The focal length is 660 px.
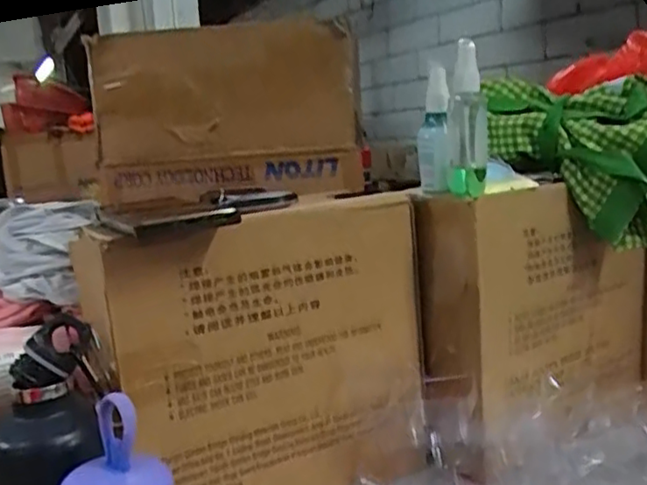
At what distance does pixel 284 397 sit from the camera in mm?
578

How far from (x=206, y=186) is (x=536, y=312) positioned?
0.40 meters

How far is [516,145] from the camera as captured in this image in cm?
67.0

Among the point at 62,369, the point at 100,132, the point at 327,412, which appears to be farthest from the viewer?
the point at 100,132

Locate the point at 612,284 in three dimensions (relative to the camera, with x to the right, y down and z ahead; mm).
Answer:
(311, 46, 693)

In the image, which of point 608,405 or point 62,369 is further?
point 608,405

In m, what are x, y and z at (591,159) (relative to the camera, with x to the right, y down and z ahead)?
(0.259, -0.080, 0.621)

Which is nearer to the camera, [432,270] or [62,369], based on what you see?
[62,369]

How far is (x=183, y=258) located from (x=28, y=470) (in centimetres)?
18.0

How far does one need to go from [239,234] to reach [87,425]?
184 mm

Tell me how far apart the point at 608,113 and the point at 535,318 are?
0.21 m

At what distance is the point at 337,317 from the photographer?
1.932 ft

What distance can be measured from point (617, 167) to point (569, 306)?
147 mm

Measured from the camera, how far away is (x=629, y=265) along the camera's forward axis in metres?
0.71

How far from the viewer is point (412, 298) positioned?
24.48 inches

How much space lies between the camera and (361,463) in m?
0.61

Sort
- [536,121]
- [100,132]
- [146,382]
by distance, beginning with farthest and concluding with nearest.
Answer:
1. [100,132]
2. [536,121]
3. [146,382]

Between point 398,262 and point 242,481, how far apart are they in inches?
9.33

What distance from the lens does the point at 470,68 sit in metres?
0.59

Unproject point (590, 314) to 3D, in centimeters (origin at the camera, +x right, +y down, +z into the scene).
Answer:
(27.9, 7.6, 67.3)

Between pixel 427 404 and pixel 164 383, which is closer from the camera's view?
pixel 164 383

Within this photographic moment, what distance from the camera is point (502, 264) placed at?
59.8 cm

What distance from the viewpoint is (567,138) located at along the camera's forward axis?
2.113 ft
